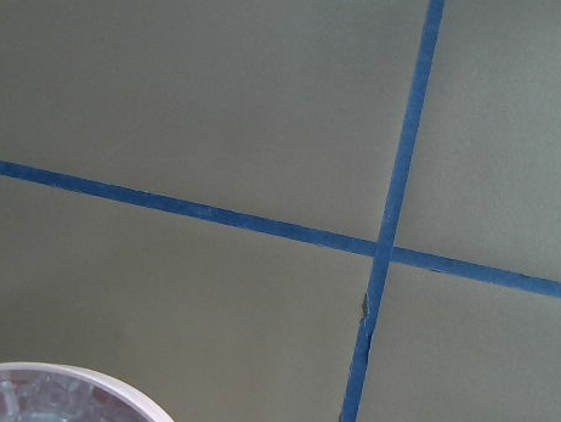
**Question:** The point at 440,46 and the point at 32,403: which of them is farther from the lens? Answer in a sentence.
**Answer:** Between the point at 440,46 and the point at 32,403, the object deeper in the scene is the point at 440,46.

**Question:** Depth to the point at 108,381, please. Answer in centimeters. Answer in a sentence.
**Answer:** From the viewpoint of this photo, the point at 108,381 is 28.7 cm away.

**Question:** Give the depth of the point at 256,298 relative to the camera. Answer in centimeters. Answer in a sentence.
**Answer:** The camera's distance to the point at 256,298 comes out to 36.9 cm.

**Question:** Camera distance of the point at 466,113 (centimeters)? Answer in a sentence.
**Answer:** The camera sees the point at 466,113 at a depth of 37.4 cm.

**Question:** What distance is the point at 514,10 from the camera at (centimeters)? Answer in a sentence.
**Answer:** The camera sees the point at 514,10 at a depth of 38.0 cm.

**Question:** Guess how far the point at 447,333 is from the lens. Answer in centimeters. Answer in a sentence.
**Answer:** The distance between the lens and the point at 447,333 is 36.2 cm.

